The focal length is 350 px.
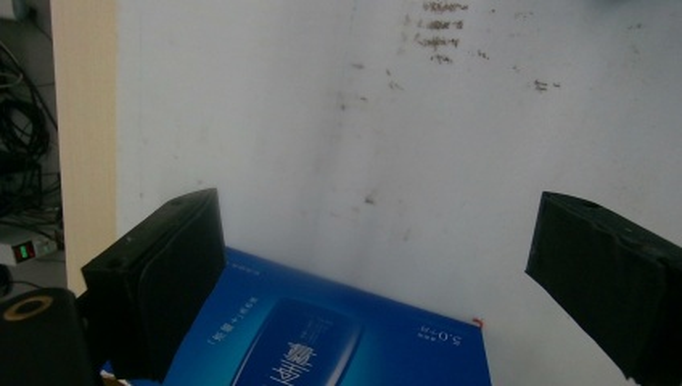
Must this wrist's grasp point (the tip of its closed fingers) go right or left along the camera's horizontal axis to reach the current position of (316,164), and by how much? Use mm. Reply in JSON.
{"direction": "left", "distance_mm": 30}

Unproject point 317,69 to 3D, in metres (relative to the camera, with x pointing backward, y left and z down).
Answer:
(-0.266, 0.018, -0.094)

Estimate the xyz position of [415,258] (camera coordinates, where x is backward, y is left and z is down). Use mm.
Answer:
(-285, -61, 53)

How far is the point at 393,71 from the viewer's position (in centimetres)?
25.3

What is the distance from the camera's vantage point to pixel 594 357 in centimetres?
27.1

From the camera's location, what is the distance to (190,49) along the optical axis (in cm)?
28.6

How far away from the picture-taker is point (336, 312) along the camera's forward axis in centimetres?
26.2

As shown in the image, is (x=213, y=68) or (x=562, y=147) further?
(x=213, y=68)

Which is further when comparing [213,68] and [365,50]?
[213,68]

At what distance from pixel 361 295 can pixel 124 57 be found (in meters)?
0.291

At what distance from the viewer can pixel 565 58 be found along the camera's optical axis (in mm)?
225

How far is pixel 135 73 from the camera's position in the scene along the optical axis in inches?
11.99

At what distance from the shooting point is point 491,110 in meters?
0.244

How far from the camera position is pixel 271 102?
281 mm

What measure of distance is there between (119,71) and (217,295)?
21.8 centimetres

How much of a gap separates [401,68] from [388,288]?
0.177 m

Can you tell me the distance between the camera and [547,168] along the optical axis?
0.245 metres

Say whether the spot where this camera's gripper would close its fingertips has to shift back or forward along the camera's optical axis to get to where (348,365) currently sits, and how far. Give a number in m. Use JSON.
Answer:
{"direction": "forward", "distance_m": 0.104}

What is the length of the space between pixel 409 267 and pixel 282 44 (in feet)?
0.669

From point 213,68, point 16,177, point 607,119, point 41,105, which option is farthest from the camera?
point 16,177

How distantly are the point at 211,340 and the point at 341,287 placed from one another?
0.387ft

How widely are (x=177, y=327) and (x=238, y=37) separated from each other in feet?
0.832

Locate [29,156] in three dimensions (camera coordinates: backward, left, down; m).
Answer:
(-1.354, 1.218, -0.143)

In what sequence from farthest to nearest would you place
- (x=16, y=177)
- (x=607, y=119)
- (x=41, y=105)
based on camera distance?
(x=16, y=177) > (x=41, y=105) > (x=607, y=119)

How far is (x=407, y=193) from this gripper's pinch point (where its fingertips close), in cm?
16.5

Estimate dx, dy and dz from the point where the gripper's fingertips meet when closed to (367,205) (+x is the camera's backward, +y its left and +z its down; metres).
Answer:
(-0.170, -0.012, 0.002)

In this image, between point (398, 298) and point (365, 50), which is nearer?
point (365, 50)
